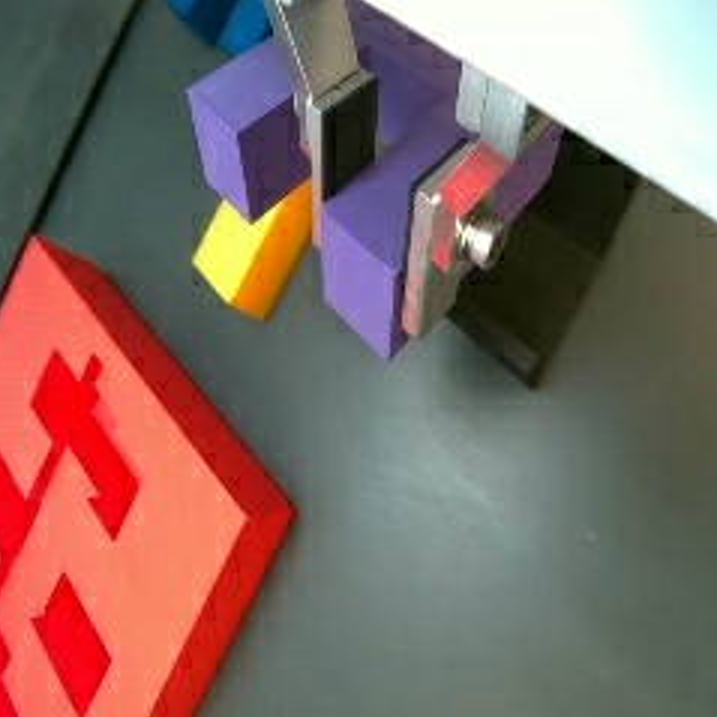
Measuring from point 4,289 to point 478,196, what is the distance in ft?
1.472

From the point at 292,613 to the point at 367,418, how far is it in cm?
9.6

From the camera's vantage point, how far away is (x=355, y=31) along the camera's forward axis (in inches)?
8.14

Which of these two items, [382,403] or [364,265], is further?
[382,403]

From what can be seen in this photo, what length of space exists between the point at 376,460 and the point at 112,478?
6.89 inches

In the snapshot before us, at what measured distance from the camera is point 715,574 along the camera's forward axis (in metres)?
0.202

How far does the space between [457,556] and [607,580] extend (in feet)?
0.226

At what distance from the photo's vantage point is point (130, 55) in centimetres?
38.8

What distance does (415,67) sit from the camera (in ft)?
0.632

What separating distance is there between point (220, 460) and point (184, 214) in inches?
6.21

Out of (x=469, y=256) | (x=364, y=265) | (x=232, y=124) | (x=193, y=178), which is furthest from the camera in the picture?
(x=193, y=178)

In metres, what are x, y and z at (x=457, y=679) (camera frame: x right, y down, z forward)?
(0.050, 0.121, 0.235)

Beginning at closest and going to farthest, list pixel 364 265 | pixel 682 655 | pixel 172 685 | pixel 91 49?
pixel 364 265 → pixel 682 655 → pixel 172 685 → pixel 91 49

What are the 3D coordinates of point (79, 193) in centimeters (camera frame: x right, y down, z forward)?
(-23.6, -10.5, 39.0)

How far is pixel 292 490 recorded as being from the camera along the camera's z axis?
0.924ft

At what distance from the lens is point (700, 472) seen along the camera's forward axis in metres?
0.208

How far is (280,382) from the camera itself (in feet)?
0.965

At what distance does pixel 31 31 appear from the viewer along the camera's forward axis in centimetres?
36.6

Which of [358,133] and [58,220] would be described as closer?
[358,133]

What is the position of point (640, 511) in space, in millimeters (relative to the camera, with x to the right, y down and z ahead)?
(129, 53, 215)

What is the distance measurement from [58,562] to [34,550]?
0.077ft

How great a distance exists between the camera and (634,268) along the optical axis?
0.751ft

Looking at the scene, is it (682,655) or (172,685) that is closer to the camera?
(682,655)
